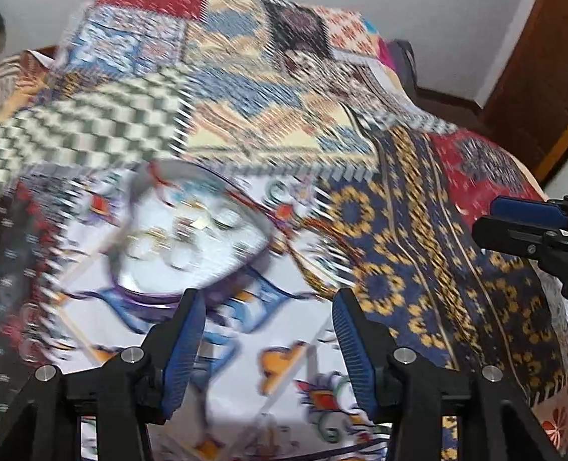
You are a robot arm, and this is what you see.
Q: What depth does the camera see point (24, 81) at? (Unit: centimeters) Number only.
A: 56.0
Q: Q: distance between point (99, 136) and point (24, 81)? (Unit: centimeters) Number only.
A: 75.3
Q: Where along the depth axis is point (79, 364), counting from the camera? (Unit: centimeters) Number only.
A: 13.8
